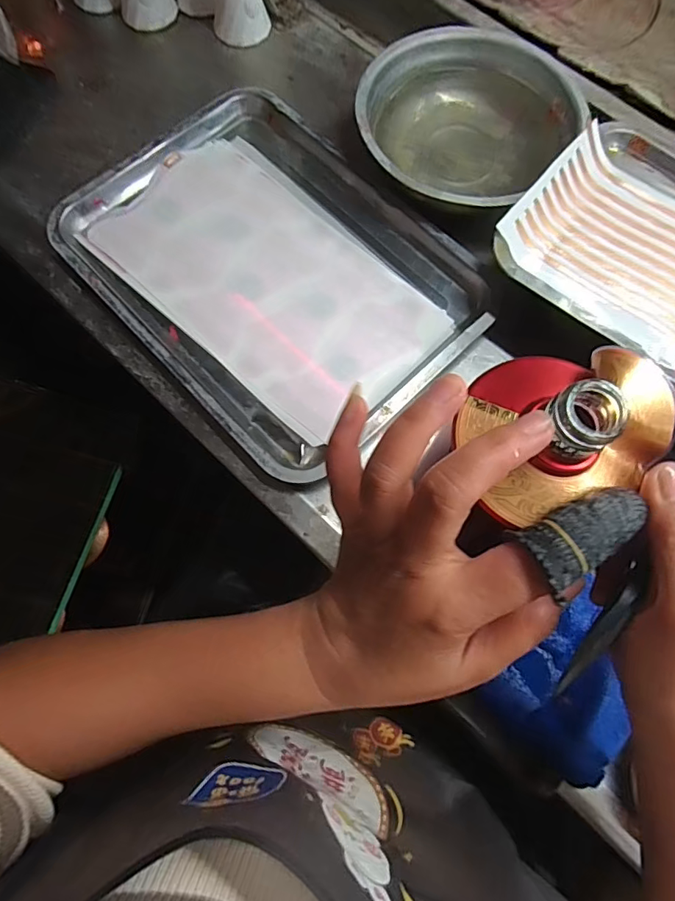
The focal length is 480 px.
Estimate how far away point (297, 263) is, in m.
0.403
